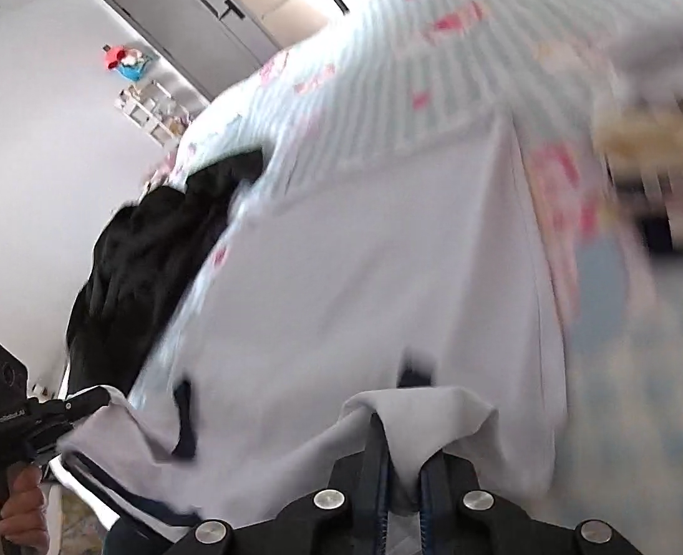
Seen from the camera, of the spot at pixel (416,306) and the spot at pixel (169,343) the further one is the spot at pixel (169,343).
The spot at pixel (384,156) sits 40.2cm from the camera.
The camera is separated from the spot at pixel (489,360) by 18.2cm.
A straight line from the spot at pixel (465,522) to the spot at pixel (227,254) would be 47.7cm long.
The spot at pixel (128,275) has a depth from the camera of 55.8cm.
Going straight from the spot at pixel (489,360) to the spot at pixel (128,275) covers 57.0cm.
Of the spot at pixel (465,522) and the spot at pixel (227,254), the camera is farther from the spot at pixel (227,254).
